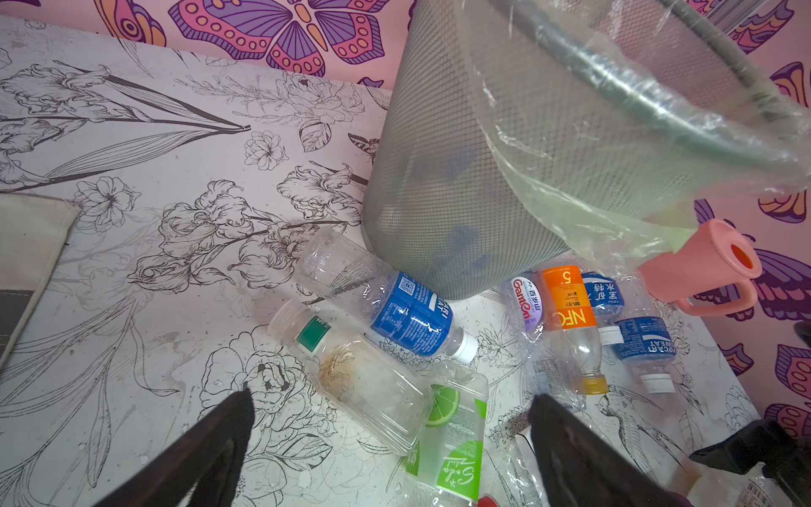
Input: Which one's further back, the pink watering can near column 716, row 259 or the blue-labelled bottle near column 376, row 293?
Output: pink watering can
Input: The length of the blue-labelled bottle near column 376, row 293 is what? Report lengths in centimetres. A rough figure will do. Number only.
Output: 23
